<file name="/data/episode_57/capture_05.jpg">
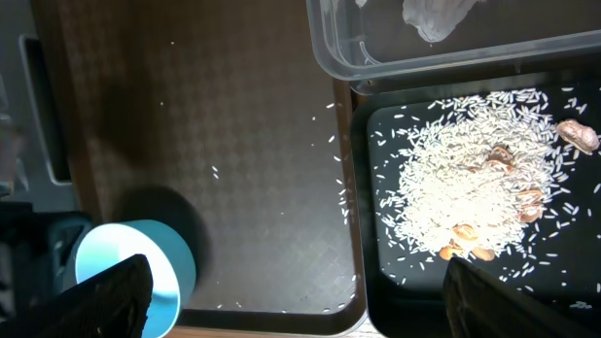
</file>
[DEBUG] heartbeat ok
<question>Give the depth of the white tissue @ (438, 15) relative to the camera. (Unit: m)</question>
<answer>0.22 meters.</answer>
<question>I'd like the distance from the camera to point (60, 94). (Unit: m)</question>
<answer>0.32 meters.</answer>
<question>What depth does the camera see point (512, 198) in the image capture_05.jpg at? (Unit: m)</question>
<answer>0.23 meters.</answer>
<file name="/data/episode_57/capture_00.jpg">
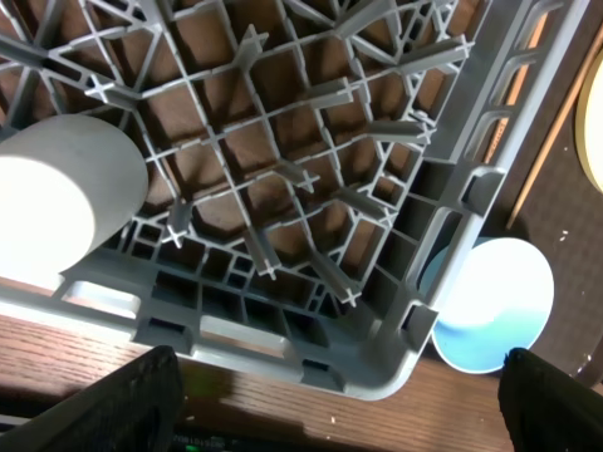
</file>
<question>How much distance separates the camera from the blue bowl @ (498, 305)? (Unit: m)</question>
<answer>0.37 meters.</answer>
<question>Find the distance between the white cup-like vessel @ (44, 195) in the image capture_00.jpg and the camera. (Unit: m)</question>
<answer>0.18 meters.</answer>
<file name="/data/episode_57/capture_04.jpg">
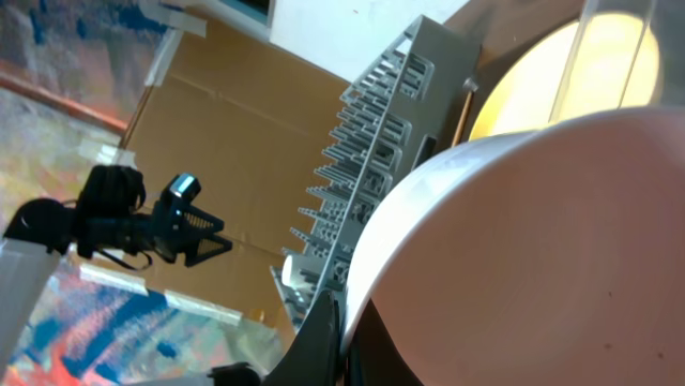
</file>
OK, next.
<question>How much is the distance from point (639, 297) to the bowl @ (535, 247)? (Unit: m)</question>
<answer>0.04 meters.</answer>
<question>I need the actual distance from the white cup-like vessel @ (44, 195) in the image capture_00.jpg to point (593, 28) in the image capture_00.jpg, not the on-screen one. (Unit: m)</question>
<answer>0.43 meters.</answer>
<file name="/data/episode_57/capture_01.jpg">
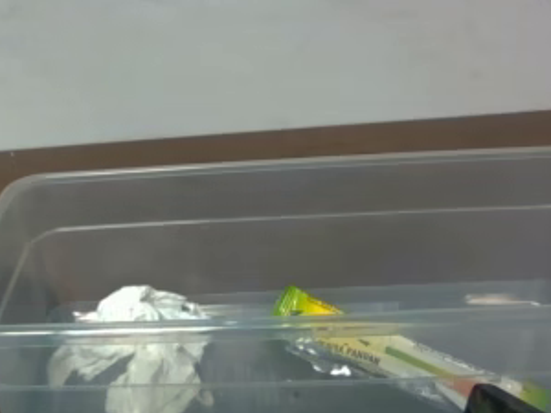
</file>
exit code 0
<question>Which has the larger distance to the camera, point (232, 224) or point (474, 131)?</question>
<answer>Point (474, 131).</answer>
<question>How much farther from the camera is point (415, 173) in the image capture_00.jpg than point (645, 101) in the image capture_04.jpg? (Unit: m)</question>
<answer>0.10 meters.</answer>
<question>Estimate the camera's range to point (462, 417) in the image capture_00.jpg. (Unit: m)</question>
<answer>0.41 meters.</answer>
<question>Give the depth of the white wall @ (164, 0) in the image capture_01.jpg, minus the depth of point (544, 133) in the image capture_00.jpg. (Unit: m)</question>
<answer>0.20 meters.</answer>
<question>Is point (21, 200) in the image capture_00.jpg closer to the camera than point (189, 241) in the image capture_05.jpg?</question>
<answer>Yes.</answer>
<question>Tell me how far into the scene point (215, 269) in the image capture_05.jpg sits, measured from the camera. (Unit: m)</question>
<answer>0.32 meters.</answer>
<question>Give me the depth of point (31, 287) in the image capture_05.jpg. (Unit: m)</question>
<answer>0.20 meters.</answer>
